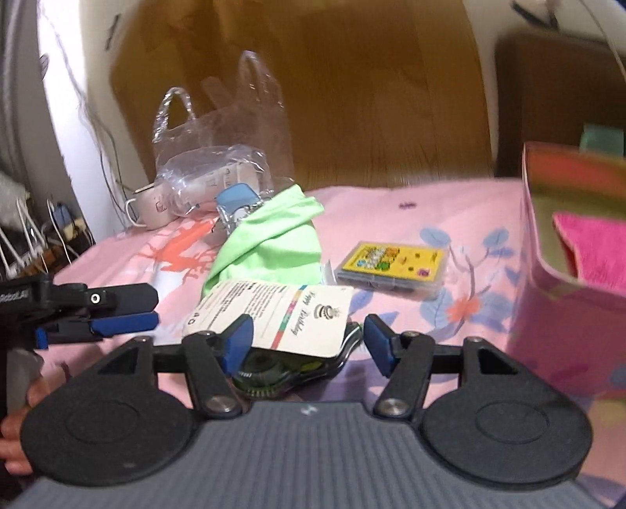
### Given 1.1 meters, is the surface at (239, 96) nearer the camera than that?
yep

### Nearer to camera: the surface at (360, 132), or the surface at (467, 55)?
the surface at (467, 55)

### How far does the surface at (89, 271) lie from the point of view of this shot?
0.412 meters

### Who's closer to the camera, the surface at (321, 145) or the surface at (483, 115)?
the surface at (483, 115)

### Is the surface at (502, 162) more distant from the camera than 0.2 meters?
yep

### Based on this photo, what's the distance between the surface at (467, 55) and the surface at (360, 132)?
0.226 meters

